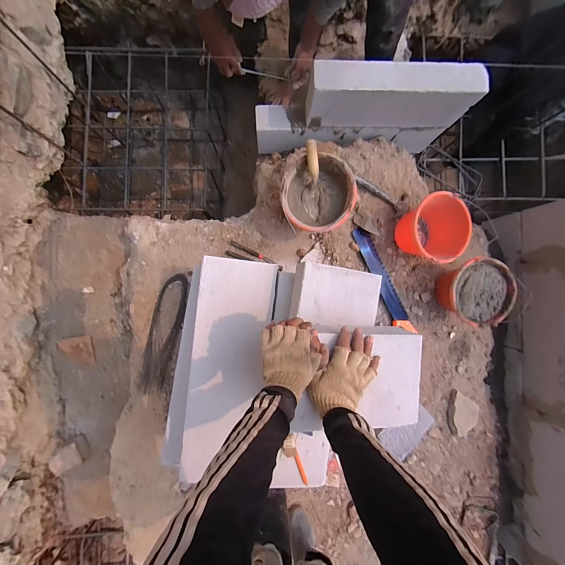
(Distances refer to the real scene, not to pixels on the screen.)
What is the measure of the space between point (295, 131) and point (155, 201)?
120.9cm

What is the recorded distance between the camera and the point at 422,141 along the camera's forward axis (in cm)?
114.9

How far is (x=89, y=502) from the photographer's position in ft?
4.032

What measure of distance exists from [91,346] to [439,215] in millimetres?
1584

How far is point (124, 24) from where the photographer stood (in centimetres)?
144.5

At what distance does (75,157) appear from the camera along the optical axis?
1.648 m

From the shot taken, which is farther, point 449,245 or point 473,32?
point 473,32

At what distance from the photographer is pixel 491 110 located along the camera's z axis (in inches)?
53.21

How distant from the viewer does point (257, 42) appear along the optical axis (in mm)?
1303

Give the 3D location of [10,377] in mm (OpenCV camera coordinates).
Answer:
(-1053, 368, 1012)

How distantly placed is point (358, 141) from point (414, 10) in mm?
847

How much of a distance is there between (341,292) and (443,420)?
0.890 m

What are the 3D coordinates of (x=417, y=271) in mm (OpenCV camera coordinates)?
(552, -46, 1071)

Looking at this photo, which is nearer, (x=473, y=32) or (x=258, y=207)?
(x=258, y=207)

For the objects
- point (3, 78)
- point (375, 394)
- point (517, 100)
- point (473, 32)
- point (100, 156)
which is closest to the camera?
point (375, 394)

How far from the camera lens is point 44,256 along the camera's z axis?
116.6cm

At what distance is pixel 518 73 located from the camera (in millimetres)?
1183

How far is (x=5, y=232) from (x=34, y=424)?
2.666 ft

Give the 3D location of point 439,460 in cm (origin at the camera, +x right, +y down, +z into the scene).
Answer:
(67.0, 75.7, 111.2)

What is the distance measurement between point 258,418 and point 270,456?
0.050 meters

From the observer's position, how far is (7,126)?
3.402ft

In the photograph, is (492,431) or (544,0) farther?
(544,0)

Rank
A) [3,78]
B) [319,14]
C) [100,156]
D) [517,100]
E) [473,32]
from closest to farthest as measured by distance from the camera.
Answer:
[319,14] → [3,78] → [517,100] → [473,32] → [100,156]
